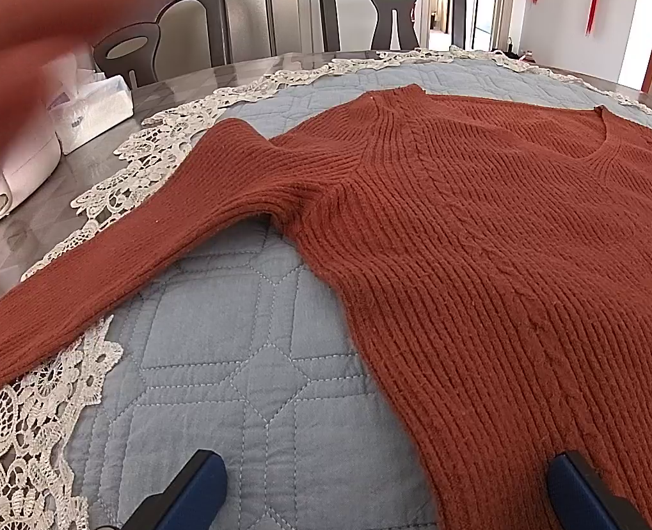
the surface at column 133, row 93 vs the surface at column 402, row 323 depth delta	383mm
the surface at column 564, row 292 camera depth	130mm
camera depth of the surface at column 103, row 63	612mm
